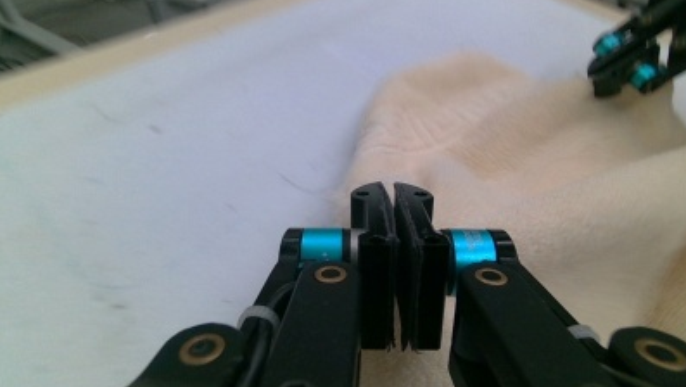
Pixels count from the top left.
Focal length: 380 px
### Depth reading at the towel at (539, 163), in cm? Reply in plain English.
I'd say 26.0 centimeters.

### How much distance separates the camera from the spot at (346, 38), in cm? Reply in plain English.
Its depth is about 39.8 centimeters.

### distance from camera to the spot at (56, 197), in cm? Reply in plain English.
24.8 centimeters, roughly.

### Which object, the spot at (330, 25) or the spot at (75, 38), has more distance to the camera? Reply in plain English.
The spot at (75, 38), I'd say.

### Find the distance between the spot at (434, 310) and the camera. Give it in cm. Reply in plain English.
Roughly 8.3 centimeters from the viewpoint.

